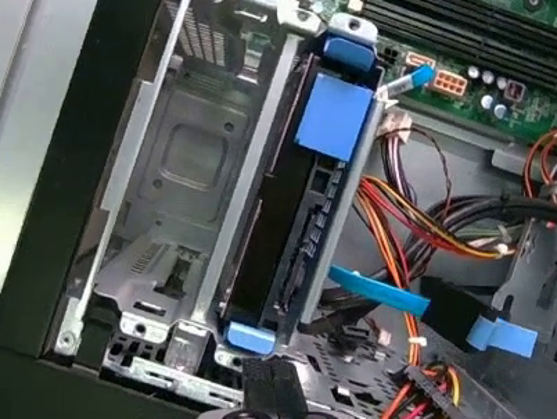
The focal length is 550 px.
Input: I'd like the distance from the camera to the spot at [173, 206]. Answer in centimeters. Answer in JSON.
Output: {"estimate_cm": 34.5}
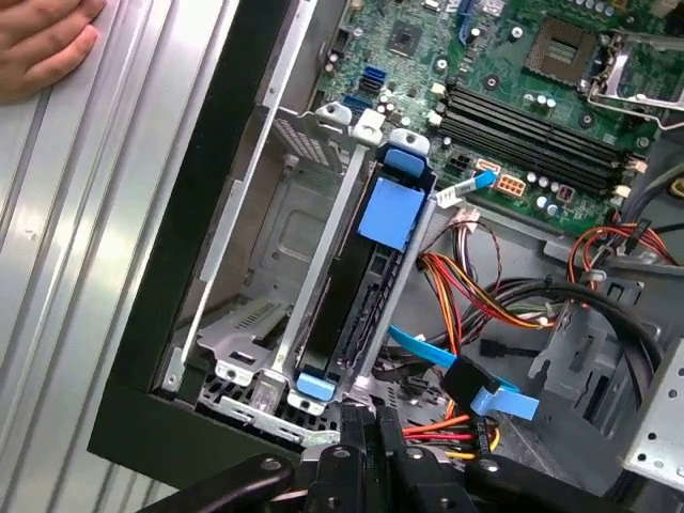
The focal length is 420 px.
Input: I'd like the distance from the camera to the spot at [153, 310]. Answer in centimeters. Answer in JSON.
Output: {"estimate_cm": 17.4}
